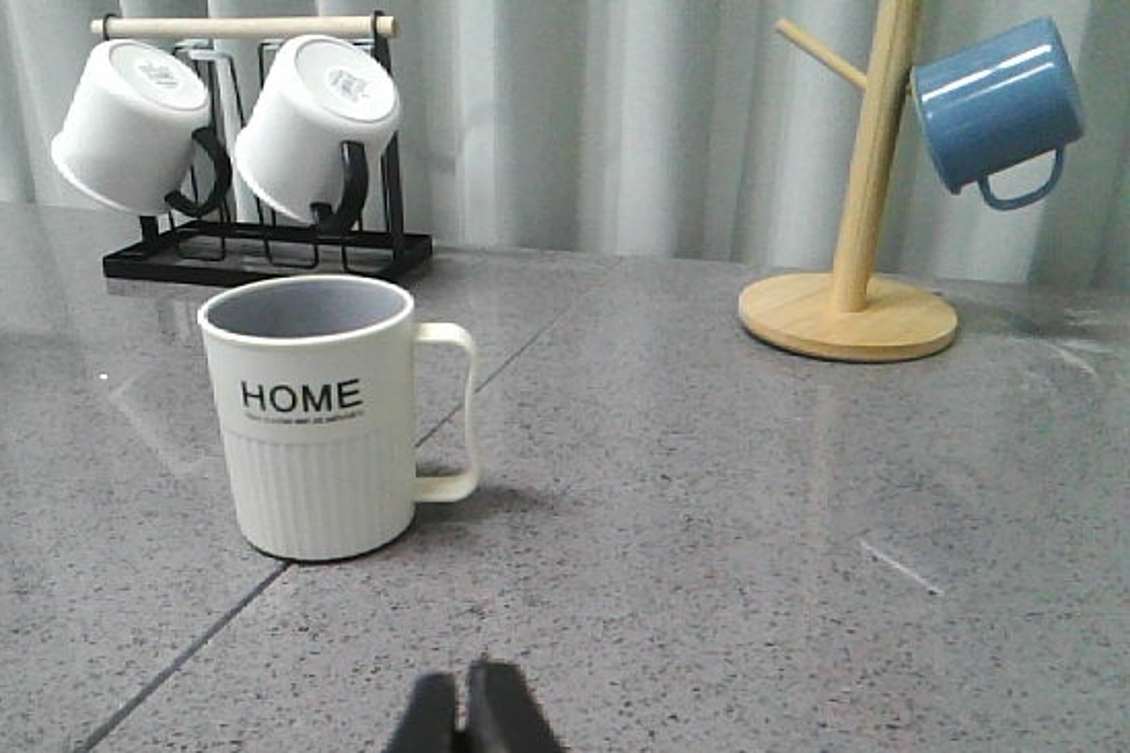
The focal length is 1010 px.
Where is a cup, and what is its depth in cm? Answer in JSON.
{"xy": [309, 354], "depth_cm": 36.0}
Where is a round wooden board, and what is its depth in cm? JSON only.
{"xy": [908, 324], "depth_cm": 59.5}
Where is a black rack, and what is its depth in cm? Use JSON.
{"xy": [221, 252], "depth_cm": 80.4}
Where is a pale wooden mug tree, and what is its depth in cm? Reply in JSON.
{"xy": [844, 313], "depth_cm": 61.3}
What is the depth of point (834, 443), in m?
0.489
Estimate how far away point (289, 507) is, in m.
0.392
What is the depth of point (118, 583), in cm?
40.1
